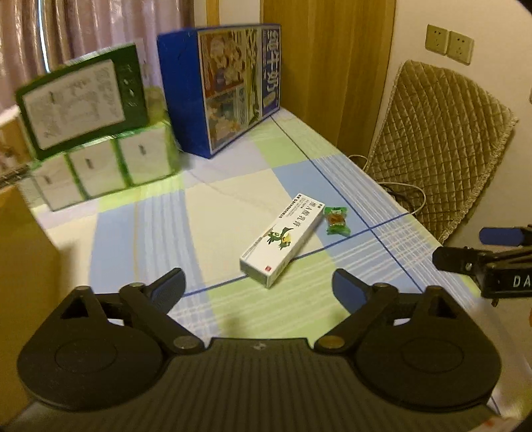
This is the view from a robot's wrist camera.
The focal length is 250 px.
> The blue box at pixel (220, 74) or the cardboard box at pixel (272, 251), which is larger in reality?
the blue box
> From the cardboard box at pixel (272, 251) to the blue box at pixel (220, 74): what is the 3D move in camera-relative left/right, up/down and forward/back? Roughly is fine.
78 millimeters left, 268 millimeters up, 107 millimeters forward
